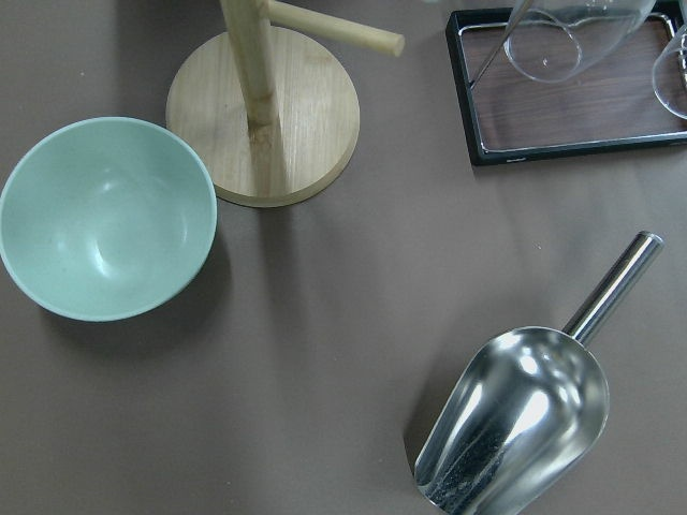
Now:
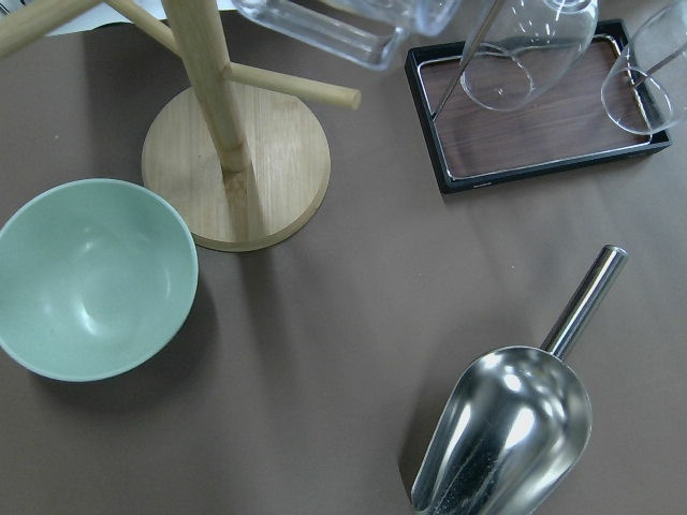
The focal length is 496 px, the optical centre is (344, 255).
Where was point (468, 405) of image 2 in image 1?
[480, 383]
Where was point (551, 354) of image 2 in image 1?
[573, 338]
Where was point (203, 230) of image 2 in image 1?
[224, 181]
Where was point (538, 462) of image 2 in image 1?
[547, 448]
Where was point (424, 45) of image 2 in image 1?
[467, 9]
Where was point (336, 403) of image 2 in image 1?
[345, 370]
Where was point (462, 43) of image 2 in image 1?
[508, 9]
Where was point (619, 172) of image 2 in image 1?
[661, 159]
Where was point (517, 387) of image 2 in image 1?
[533, 370]
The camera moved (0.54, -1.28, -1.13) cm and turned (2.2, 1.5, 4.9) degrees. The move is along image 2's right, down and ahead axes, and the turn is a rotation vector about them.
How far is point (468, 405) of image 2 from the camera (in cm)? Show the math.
In image 1: (480, 383)
Lens distortion: small
Corrected for the turn = (480, 383) rotated by (-2.2, -1.5, -4.9) degrees = (479, 391)
Shift in y = 391 - 405 = -14 px
Pixels from centre = 391 - 255 = 136 px
Depth = (focal length * move down - pixels from centre * move ahead) / shift = (496 * (-1.28) - 136 * (-1.13)) / (-14) = (-634.88 - (-153.68)) / (-14) = -481.2 / (-14) = 34.4 cm
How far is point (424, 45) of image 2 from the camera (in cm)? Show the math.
In image 1: (467, 9)
Lens distortion: small
Corrected for the turn = (467, 9) rotated by (-2.2, -1.5, -4.9) degrees = (431, 25)
Shift in y = 25 - 45 = -20 px
Pixels from centre = 25 - 255 = -230 px
Depth = (focal length * move down - pixels from centre * move ahead) / shift = (496 * (-1.28) - (-230) * (-1.13)) / (-20) = (-634.88 - 259.9) / (-20) = -894.78 / (-20) = 44.7 cm
